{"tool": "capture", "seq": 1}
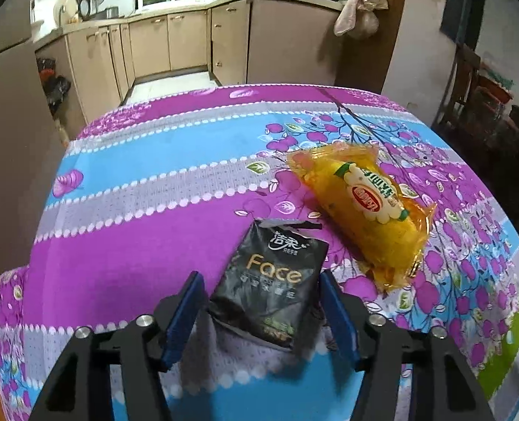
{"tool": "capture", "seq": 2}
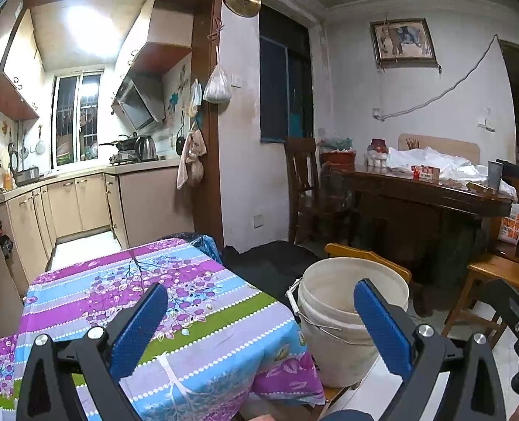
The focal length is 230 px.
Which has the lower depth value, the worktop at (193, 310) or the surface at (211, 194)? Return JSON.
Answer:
{"answer": "worktop at (193, 310)"}
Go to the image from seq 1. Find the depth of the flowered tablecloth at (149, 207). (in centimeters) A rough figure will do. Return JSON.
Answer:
{"answer_cm": 16}
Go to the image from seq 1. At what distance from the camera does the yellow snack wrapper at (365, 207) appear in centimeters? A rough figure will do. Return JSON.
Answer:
{"answer_cm": 12}
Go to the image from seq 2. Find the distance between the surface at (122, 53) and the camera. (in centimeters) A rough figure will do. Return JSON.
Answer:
{"answer_cm": 179}
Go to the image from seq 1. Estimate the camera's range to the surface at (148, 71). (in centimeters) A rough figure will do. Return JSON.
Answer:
{"answer_cm": 189}
